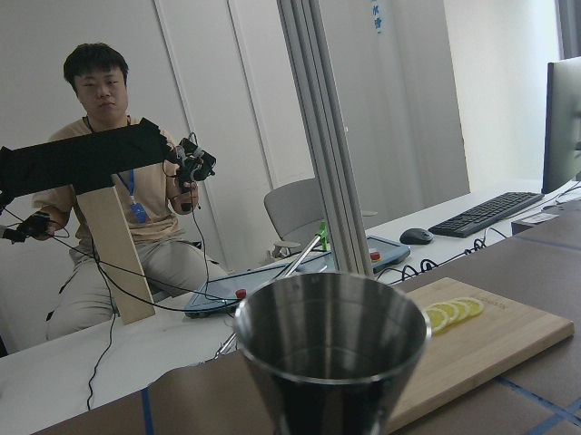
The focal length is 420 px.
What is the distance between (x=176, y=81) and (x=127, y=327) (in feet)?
5.50

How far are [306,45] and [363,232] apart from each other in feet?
1.07

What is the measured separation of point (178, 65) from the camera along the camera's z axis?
243.1 centimetres

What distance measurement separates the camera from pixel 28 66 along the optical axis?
84.82 inches

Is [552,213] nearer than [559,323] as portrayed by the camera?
No

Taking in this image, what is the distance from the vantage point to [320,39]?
0.68 meters

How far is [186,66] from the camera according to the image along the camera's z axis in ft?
8.04

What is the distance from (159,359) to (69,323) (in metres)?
0.50

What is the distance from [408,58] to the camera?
2573 millimetres

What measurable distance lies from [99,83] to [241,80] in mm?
1245

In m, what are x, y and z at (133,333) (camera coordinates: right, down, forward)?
(-0.426, 0.310, 1.145)

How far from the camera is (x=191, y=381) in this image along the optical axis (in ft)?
2.13

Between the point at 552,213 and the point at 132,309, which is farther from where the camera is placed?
the point at 132,309

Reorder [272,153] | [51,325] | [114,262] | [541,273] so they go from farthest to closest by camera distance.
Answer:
1. [272,153]
2. [51,325]
3. [114,262]
4. [541,273]

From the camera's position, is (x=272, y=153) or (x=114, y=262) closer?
(x=114, y=262)

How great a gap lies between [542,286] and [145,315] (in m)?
1.01

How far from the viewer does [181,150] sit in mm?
1277

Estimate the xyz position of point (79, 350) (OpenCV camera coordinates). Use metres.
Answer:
(-0.563, 0.348, 1.122)

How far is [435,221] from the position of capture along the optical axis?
150.1 cm

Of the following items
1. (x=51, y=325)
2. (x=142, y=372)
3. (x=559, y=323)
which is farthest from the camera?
(x=51, y=325)

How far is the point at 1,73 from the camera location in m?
2.11

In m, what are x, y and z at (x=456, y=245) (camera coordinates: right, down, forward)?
(0.481, 0.074, 1.231)

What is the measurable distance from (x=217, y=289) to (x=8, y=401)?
1.810 ft
